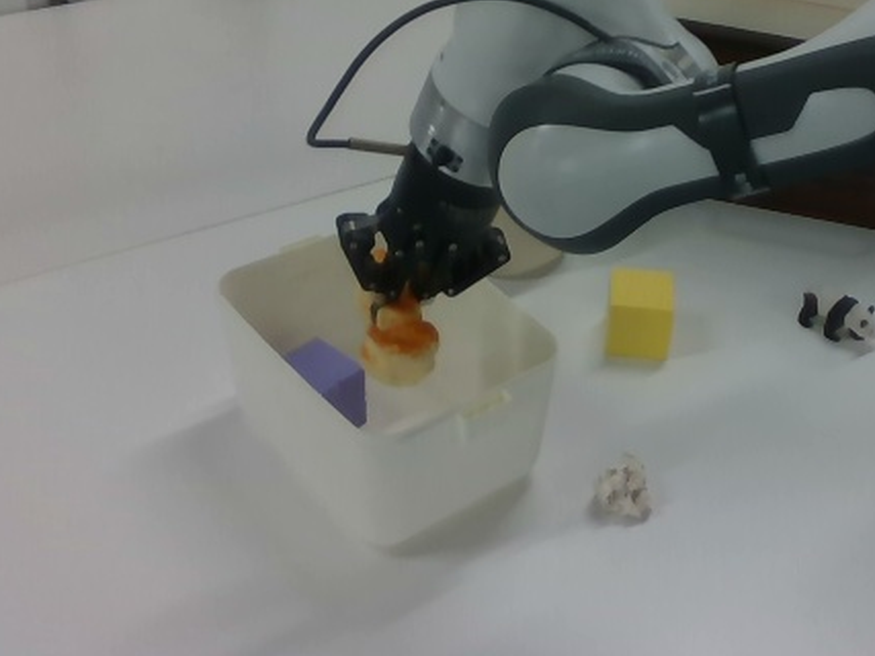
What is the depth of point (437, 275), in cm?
90.5
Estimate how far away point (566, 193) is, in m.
0.662
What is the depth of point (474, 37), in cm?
74.9
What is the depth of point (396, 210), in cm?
85.5
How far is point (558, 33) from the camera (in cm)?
73.5
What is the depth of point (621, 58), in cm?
70.9
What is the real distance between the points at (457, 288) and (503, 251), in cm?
4.7
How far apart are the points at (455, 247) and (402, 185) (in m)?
0.066
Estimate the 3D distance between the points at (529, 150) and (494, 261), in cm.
26.7
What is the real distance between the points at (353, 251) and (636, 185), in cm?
28.7
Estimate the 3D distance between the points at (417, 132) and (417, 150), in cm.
2.9
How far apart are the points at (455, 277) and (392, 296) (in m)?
0.048
